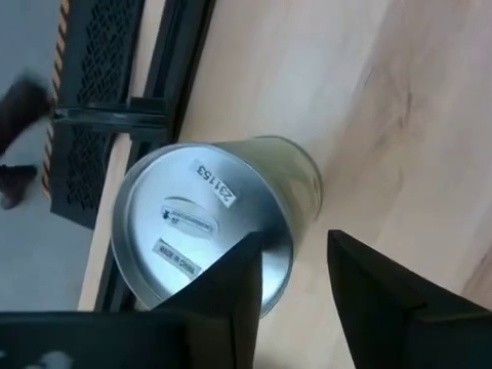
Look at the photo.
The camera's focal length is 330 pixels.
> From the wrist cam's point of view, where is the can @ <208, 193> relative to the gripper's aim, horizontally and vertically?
The offset is 1 inch left and 1 inch up.
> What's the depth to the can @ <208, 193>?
Its depth is about 5 inches.
